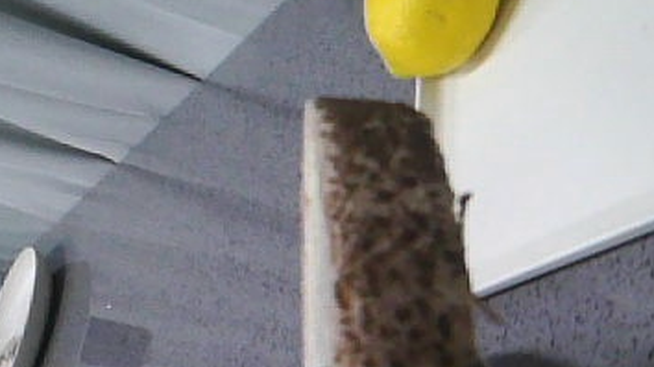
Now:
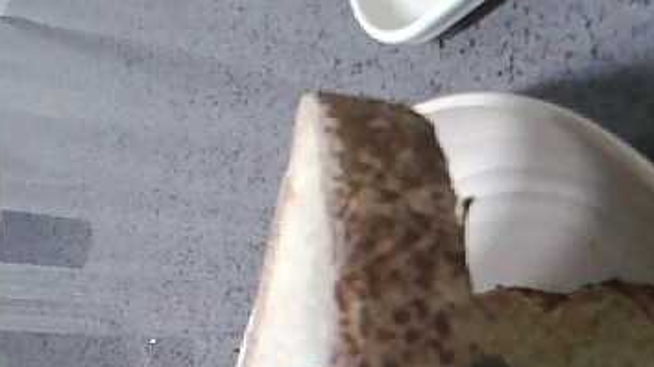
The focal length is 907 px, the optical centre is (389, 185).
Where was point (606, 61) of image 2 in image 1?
[559, 351]
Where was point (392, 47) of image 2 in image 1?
hidden
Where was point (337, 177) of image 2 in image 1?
moved
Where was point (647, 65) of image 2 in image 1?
[579, 361]
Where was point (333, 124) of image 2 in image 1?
moved
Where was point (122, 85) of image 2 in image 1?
[225, 259]
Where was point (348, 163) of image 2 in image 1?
moved
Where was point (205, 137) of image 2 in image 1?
[291, 321]
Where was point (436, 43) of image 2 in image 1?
hidden
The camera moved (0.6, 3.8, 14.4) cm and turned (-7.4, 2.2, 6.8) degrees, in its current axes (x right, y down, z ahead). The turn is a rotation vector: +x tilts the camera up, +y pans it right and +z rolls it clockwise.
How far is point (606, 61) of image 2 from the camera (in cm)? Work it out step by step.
Match in image 1: (559, 351)
Lens distortion: small
With the camera's turn undone = (559, 351) rotated by (7.4, -2.2, -6.8) degrees = (532, 213)
Parallax in y = 213 - 61 = 152 px
Pixels from centre = 213 - 185 = 28 px
Depth = (focal length · move down - pixels from centre · move ahead) / parallax = (907 · 3.8 - 28 · 14.4) / 152 = (3446.6 - 403.2) / 152 = 3043.4 / 152 = 20.0 cm
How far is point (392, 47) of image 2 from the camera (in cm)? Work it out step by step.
Match in image 1: hidden, so can't triangulate
Depth by eye ≈ 27.3 cm
